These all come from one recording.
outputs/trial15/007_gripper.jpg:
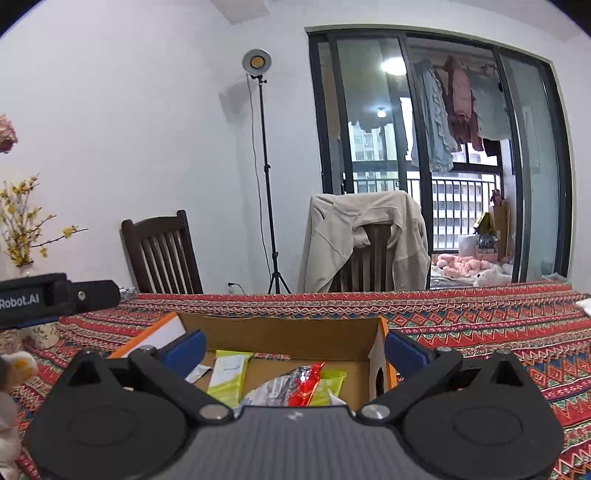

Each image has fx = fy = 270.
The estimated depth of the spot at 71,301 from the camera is 11.1 cm.
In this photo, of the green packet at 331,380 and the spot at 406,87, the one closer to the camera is the green packet at 331,380.
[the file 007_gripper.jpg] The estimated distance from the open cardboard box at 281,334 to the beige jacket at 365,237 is 82.3 cm.
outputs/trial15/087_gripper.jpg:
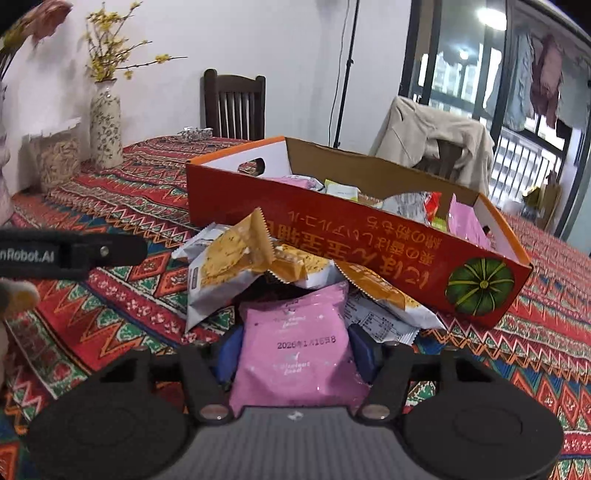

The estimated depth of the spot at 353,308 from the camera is 18.0 cm.
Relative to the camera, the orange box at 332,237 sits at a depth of 21.7 cm.
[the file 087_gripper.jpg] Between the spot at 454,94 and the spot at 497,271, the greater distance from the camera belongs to the spot at 454,94.
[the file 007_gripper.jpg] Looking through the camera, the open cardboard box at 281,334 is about 38.7 cm away.
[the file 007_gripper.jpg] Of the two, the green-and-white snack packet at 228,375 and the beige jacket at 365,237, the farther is the beige jacket.
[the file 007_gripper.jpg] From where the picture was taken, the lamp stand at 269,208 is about 172.0 cm away.
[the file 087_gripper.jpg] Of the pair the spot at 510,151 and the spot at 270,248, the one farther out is the spot at 510,151.
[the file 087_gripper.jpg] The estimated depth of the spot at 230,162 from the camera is 29.9 cm.
